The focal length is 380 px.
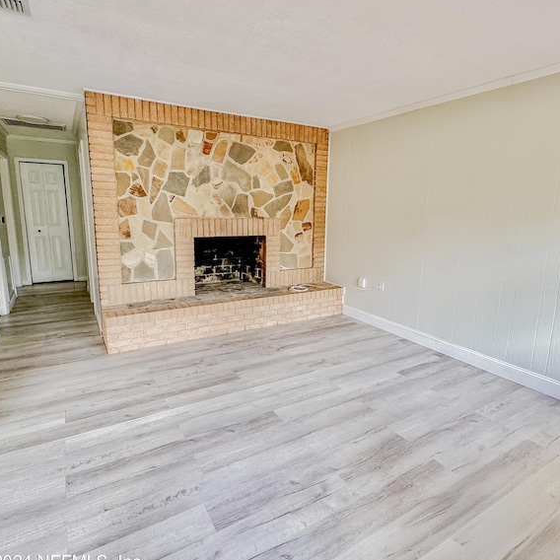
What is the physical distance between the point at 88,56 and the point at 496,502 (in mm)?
3523

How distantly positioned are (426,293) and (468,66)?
1.93 metres

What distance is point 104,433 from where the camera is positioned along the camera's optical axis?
2.29 m

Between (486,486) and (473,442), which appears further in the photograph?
(473,442)

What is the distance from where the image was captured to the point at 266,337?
3885 mm

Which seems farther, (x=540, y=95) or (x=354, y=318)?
(x=354, y=318)

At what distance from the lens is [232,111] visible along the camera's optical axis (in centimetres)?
395

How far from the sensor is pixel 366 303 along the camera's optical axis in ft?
14.3

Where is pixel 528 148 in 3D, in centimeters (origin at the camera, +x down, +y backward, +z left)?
(-97, -270, -184)

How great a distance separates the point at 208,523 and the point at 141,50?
8.81 feet

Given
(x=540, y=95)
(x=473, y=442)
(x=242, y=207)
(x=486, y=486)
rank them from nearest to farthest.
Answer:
(x=486, y=486) → (x=473, y=442) → (x=540, y=95) → (x=242, y=207)

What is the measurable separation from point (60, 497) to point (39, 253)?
17.9 ft

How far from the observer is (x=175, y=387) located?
9.29 ft

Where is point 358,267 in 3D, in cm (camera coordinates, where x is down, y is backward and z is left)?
(-15, -443, -94)

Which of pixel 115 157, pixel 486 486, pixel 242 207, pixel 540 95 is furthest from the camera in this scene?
pixel 242 207

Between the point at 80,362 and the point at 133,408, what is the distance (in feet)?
3.35

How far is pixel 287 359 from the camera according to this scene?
3.34 m

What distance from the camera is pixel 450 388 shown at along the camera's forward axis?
9.24 feet

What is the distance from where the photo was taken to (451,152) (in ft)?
10.7

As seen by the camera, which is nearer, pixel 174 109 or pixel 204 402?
pixel 204 402

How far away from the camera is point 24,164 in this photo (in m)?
5.87

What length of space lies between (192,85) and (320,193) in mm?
2177

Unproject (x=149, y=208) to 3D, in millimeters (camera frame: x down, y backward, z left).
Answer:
(-721, -3824, 1311)
